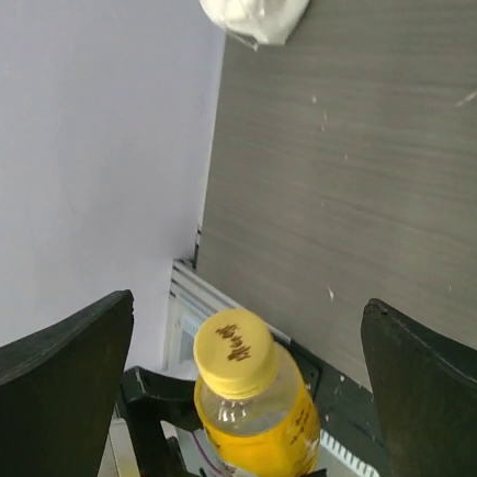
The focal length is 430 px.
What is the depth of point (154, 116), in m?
0.76
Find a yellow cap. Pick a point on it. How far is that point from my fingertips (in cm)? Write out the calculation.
Where the fingertips would meet: at (244, 305), depth ~ 14.9 cm
Yellow cap: at (235, 352), depth ~ 16.2 cm
Forward = object depth - fingertip depth = 16.2 - 14.9 = 1.3 cm
Right of the fingertips ~ -0.4 cm
Down from the fingertips ~ 1.9 cm
Straight-line distance = sqrt(forward**2 + right**2 + down**2) = sqrt(1.3**2 + (-0.4)**2 + 1.9**2) = 2.3 cm
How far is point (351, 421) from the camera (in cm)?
59.4
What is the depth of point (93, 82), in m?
0.67
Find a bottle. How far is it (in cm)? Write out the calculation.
Position in the image: (257, 412)
Opposite edges: (201, 418), (301, 376)
Size in the image = sqrt((301 - 201)**2 + (418 - 376)**2) = 108 px
Real size ~ 5.1 cm
Distance from the camera = focal length * real size / size in the image = 430 * 5.1 / 108 = 20.3 cm
